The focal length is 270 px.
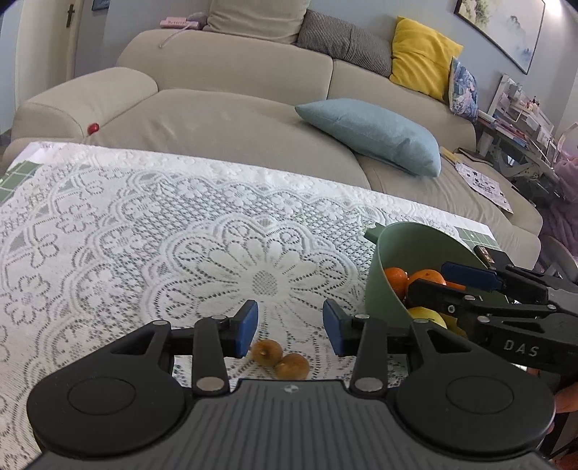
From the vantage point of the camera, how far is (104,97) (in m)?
0.59

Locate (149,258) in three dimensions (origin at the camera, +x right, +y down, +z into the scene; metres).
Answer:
(-0.155, 0.018, 0.268)

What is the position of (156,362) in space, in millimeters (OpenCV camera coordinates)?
(-38, 34, 65)

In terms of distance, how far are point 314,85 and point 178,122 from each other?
0.72 meters

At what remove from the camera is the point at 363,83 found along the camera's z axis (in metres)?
1.07

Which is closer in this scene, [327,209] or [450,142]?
[327,209]

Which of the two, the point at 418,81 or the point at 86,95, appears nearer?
the point at 86,95

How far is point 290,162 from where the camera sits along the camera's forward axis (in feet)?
1.83

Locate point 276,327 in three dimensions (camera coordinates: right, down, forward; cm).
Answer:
(-1.3, 8.2, 25.2)

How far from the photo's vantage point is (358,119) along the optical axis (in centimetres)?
68.8

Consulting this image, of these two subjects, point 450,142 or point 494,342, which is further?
point 450,142

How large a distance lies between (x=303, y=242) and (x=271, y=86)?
3.079 ft

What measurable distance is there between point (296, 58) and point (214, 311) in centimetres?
115.5

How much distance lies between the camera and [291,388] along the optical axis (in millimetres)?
58

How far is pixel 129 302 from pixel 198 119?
1.762ft

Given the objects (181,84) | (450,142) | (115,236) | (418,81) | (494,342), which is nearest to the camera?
(494,342)

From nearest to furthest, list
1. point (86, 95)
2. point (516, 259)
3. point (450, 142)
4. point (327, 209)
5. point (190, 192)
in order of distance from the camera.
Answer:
point (190, 192) < point (327, 209) < point (86, 95) < point (516, 259) < point (450, 142)

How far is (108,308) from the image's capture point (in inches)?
8.25

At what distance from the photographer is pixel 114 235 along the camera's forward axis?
0.907 ft

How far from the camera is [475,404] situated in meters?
0.04

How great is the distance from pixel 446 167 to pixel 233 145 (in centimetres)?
81.9

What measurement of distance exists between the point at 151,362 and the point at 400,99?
141.5cm

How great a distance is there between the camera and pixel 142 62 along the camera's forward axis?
0.85 meters
